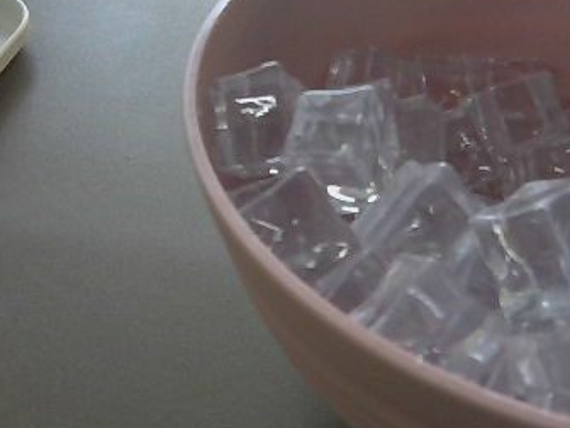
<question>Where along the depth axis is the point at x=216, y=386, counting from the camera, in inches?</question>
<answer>It's about 9.3 in away.</answer>
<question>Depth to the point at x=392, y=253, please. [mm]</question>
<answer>I'd estimate 178 mm.</answer>
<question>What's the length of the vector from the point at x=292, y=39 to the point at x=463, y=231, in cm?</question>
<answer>Roughly 8.9 cm.</answer>
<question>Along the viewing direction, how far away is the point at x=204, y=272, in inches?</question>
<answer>10.6 in from the camera.</answer>
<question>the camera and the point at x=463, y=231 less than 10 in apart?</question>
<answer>Yes</answer>
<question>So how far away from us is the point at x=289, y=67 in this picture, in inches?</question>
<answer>9.2 in or so.</answer>
